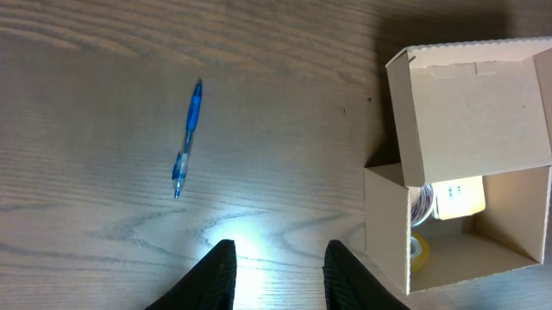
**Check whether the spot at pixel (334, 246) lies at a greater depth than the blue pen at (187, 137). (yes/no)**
no

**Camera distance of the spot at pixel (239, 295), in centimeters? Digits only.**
39.7

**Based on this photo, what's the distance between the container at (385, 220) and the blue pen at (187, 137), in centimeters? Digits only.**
26.6

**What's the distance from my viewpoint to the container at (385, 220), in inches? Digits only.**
13.8

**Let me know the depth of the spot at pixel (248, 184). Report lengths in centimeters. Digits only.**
36.8

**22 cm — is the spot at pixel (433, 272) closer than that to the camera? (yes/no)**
no

